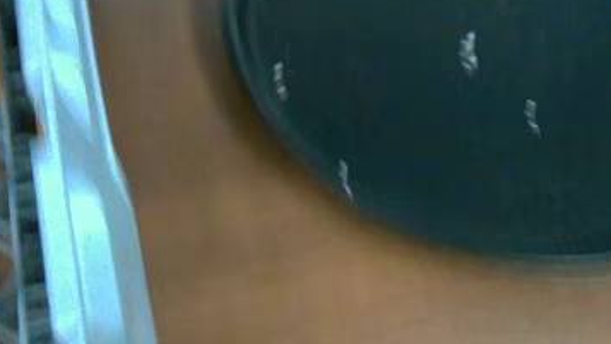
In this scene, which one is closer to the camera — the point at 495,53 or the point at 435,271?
the point at 435,271

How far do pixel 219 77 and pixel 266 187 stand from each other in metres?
0.078

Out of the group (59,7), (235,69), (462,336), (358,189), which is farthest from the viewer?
(235,69)

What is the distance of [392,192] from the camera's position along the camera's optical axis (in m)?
0.307

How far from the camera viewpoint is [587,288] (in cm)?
28.9

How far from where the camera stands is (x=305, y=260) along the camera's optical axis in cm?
29.0

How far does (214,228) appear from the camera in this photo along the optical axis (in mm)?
296

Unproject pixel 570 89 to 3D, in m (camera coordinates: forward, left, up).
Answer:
(0.359, -0.179, 0.056)

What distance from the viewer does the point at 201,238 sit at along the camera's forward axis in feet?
0.962

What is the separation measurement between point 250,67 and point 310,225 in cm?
9.7

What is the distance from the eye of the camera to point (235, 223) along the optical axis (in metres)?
0.298

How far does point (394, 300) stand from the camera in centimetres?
28.1

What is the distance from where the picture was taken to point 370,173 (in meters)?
0.313

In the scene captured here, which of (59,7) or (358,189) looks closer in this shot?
(59,7)

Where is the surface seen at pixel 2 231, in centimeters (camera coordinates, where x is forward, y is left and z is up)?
(27.5, 13.7, -2.8)

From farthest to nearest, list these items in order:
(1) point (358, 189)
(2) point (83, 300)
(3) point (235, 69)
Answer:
(3) point (235, 69) → (1) point (358, 189) → (2) point (83, 300)

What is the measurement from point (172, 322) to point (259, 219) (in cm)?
6.7

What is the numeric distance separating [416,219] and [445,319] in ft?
0.181

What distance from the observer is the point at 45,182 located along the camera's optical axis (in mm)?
184

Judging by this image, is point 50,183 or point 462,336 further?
point 462,336

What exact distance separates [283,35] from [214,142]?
0.088 metres

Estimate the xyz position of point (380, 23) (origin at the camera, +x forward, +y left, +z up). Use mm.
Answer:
(375, -51, 99)

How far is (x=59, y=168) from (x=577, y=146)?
290mm
